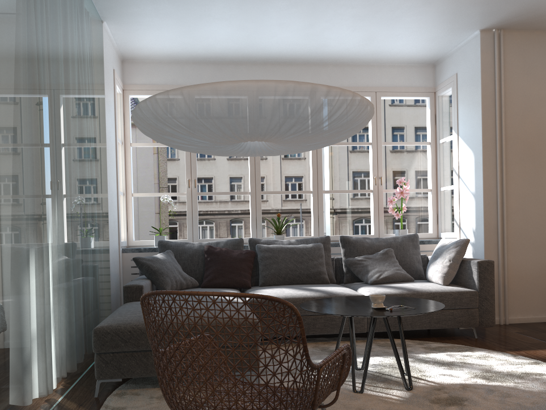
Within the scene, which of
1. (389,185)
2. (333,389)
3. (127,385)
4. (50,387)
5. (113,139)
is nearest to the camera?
(333,389)

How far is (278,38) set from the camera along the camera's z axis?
4.96 metres

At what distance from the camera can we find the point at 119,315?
120 inches

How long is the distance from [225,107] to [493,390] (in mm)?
2105

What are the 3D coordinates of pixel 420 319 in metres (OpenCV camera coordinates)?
(1.20, 0.94, 4.05)

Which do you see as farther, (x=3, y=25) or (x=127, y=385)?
(x=127, y=385)

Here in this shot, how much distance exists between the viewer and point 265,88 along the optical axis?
245 cm

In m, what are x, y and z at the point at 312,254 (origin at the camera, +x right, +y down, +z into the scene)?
(0.37, 0.46, 4.72)

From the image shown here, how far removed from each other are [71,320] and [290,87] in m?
1.95

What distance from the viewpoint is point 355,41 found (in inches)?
201

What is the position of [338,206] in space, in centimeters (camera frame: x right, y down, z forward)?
(721, 24, 5569)

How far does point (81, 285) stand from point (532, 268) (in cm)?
407

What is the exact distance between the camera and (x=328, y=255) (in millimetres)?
4894

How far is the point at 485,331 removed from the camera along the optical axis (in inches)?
173

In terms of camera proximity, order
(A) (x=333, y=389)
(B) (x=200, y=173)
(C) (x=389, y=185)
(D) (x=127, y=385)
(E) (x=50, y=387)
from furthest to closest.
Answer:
(B) (x=200, y=173), (C) (x=389, y=185), (D) (x=127, y=385), (E) (x=50, y=387), (A) (x=333, y=389)

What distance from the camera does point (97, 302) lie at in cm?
378

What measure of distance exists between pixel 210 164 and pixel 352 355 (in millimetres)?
59706

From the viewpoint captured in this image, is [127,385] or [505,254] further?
[505,254]

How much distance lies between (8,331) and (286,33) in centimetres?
371

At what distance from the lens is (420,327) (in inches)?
160

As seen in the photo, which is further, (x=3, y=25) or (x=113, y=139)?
(x=113, y=139)

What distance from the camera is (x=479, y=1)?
4.31m

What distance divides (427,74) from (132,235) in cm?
374
